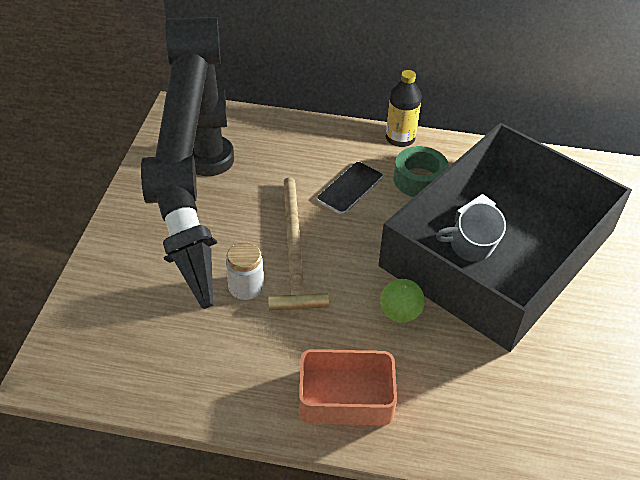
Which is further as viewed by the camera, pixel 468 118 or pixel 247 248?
pixel 468 118

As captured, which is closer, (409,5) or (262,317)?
(262,317)

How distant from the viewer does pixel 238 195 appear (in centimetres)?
162.0

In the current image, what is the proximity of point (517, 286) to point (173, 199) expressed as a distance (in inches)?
26.21

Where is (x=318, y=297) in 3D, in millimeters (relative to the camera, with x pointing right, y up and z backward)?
(-3, -105, -1407)

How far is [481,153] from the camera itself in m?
1.604

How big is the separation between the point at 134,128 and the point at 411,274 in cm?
206.8

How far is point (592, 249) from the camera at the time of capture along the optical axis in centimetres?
148.5

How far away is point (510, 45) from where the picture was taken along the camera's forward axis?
1.731 metres

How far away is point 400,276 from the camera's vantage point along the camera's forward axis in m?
1.466

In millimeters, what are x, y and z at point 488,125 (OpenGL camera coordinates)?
(418, 284, -1902)

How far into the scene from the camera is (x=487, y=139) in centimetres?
158.9

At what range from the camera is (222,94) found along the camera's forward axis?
1551 mm

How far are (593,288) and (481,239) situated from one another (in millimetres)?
230

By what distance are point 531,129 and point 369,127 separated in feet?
1.372

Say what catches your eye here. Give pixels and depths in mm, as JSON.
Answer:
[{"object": "jar", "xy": [245, 271], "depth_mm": 1370}, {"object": "mug", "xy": [477, 229], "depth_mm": 1525}]

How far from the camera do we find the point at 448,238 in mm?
1494

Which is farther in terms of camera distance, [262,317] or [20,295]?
[20,295]
